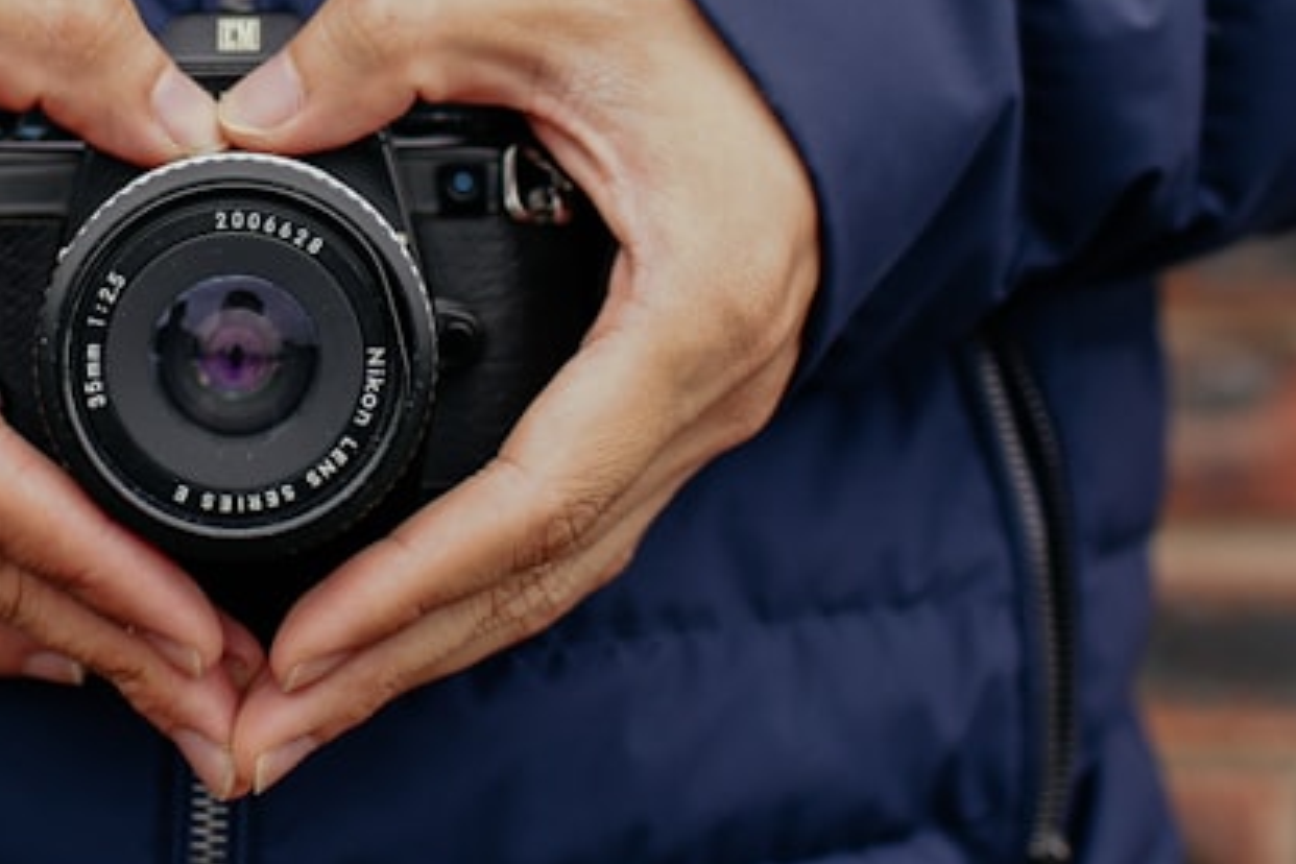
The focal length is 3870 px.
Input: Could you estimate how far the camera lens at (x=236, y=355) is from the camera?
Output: ~0.741 m
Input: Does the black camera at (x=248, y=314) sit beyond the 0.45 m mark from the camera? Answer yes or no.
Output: yes
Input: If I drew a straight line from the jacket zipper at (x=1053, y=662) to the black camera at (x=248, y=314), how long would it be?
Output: ~0.213 m
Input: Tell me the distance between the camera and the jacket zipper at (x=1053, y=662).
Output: ~0.837 m
